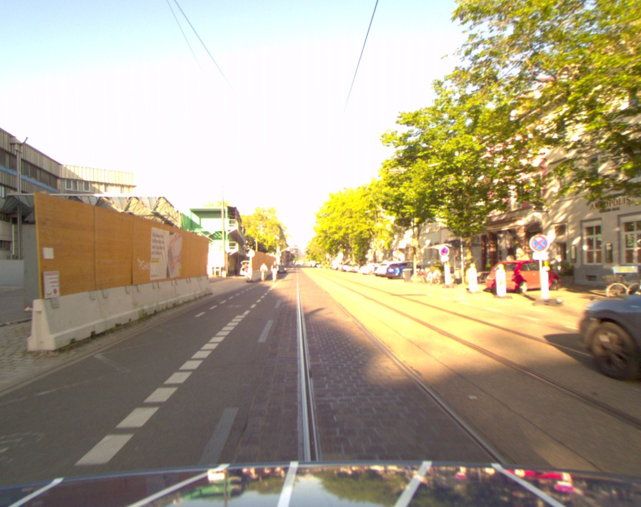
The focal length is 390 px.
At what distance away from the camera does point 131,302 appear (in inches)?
424

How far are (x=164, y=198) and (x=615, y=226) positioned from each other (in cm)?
3833

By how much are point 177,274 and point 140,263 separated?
12.1ft

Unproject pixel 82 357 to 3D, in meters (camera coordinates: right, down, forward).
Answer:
(-4.77, 2.08, 7.46)

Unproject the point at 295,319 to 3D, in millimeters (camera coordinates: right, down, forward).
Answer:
(-779, 1970, 11631)

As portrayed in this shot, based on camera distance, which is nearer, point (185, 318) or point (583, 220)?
point (185, 318)

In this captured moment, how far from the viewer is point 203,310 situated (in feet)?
47.3

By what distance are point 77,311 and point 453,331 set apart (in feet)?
28.4

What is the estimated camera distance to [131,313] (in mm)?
10612

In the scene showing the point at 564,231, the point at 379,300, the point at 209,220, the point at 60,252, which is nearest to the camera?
the point at 60,252

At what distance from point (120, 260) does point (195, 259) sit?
7.56 m

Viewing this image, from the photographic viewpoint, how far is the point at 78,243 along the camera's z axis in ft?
27.3

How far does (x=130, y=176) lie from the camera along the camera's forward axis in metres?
59.3

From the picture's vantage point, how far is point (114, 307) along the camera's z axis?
9.73 metres

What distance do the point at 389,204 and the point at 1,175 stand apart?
39.6 m

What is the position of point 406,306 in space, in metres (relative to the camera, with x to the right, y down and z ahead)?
(3.23, 2.04, 15.31)

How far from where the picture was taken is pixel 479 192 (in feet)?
88.7

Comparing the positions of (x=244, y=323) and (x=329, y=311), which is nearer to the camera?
(x=244, y=323)

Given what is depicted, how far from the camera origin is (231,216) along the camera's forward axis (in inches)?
2091

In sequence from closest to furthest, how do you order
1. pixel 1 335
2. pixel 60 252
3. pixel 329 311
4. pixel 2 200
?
pixel 60 252 < pixel 1 335 < pixel 329 311 < pixel 2 200

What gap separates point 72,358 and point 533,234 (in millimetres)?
27085

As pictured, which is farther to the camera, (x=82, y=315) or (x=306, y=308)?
(x=306, y=308)

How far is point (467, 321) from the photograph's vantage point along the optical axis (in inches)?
452
